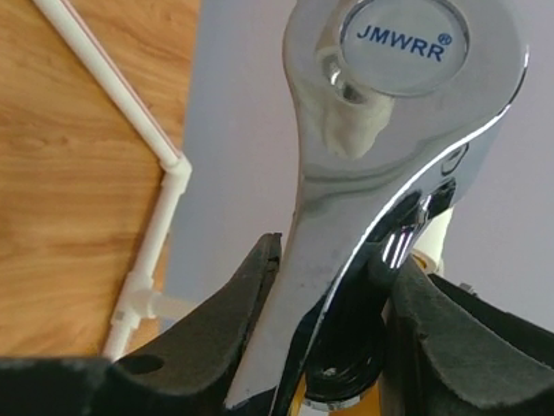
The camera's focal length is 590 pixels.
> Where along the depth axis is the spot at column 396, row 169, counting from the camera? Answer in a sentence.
The distance between the camera and the spot at column 396, row 169 comes out to 0.104 meters.
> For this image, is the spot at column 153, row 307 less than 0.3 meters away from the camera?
No
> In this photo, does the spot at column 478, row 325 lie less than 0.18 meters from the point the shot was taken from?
Yes
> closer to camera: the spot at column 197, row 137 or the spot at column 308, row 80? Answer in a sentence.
Looking at the spot at column 197, row 137 and the spot at column 308, row 80, what sits nearer the lens is the spot at column 308, row 80.
